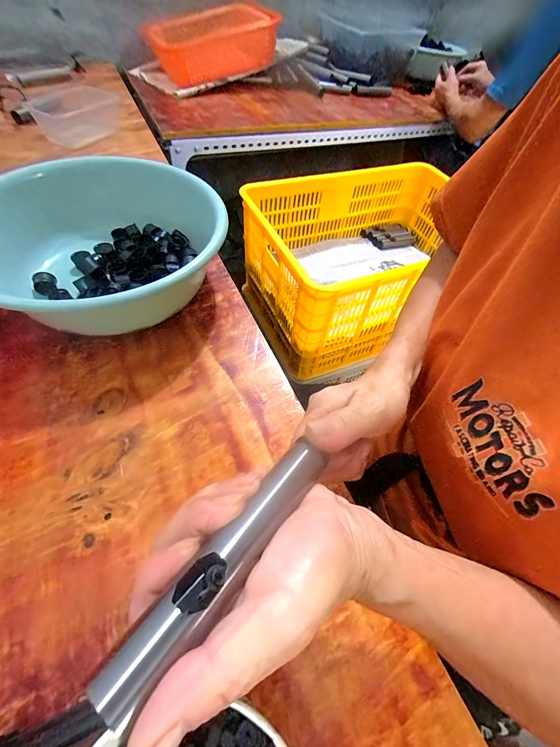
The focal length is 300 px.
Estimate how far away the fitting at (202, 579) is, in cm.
12.5
